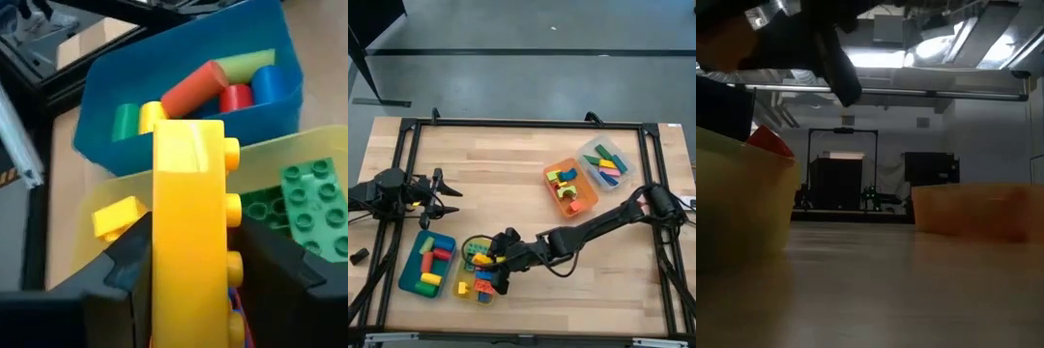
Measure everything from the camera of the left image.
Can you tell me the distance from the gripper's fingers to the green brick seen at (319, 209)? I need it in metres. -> approximately 0.103 m
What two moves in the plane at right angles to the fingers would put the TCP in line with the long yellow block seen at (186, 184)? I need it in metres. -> left 0.004 m, up 0.024 m
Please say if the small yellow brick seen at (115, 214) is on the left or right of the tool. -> left
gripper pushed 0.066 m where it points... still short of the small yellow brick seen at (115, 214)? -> yes
